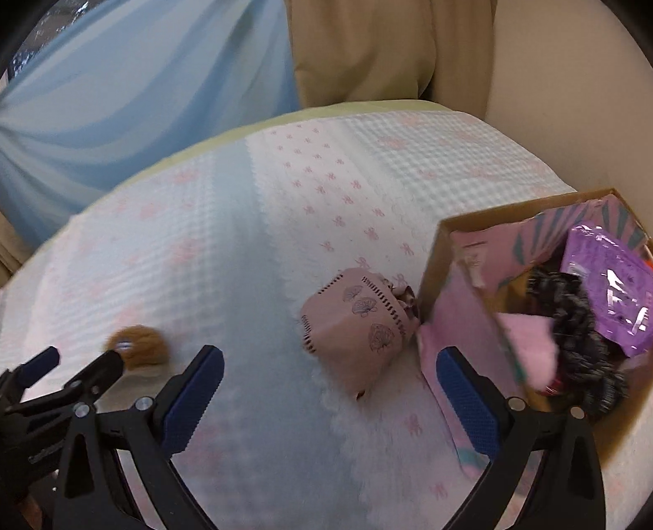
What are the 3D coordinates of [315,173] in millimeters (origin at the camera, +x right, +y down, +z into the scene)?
(-17, -132, 355)

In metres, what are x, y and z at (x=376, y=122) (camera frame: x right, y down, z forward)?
(0.099, -0.288, 0.451)

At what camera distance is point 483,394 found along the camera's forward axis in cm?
6.7

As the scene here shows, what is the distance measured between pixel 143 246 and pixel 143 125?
1.840 feet

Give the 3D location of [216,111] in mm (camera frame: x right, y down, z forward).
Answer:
(-340, -478, 635)

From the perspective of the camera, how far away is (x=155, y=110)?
53.9 cm

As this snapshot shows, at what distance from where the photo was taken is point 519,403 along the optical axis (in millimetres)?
58

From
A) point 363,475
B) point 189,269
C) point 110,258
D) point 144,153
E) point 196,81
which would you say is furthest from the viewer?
point 144,153

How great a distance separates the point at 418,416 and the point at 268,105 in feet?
2.801

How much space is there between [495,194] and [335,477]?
384mm

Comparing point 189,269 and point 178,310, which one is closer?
point 178,310

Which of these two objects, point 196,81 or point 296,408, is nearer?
point 296,408

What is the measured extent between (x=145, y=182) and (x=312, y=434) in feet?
1.822

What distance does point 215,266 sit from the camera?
0.271 metres

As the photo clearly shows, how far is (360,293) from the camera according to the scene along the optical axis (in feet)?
0.549

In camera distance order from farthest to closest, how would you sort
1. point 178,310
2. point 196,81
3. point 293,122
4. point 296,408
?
point 196,81
point 293,122
point 178,310
point 296,408

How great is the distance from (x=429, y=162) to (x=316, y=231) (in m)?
0.220

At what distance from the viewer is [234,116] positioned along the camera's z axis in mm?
671

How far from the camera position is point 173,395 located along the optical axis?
0.068 meters

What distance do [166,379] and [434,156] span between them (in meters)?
0.469

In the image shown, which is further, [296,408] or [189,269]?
[189,269]

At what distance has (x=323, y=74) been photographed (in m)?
0.508

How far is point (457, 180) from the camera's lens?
32.3 cm
